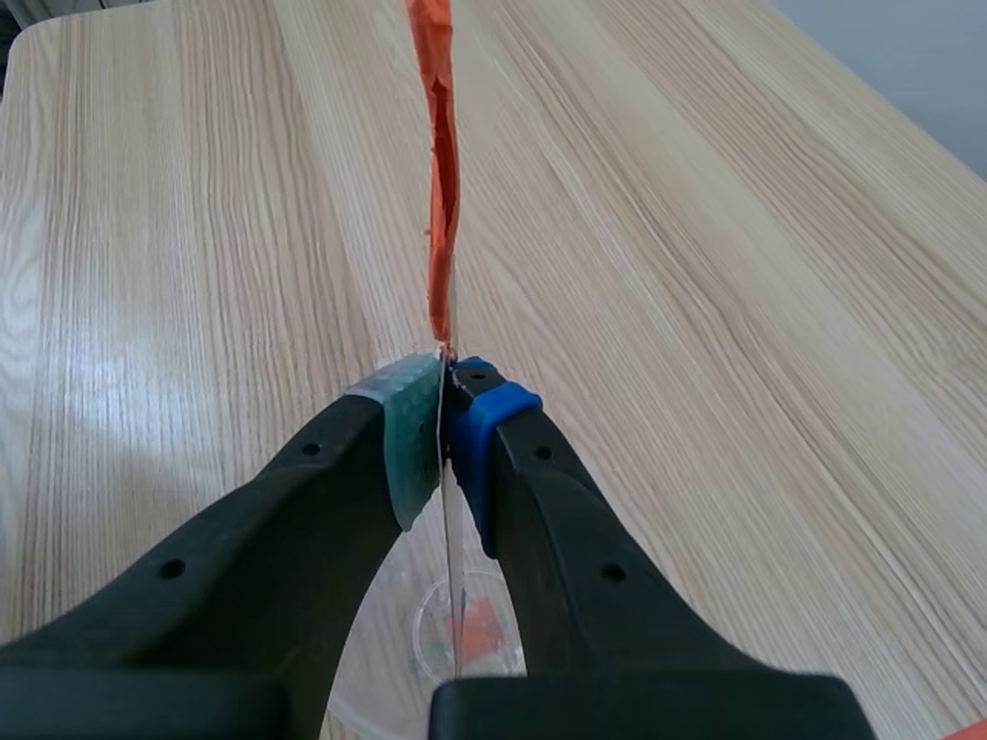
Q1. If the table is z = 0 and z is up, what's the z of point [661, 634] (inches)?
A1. It's 7.7in up.

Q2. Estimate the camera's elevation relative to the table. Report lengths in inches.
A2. The camera is at 10.3in.

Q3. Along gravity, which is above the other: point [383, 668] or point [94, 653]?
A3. It's point [94, 653].

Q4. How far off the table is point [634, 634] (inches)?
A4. It's 7.8in up.

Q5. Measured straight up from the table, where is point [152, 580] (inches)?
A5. It's 7.8in up.

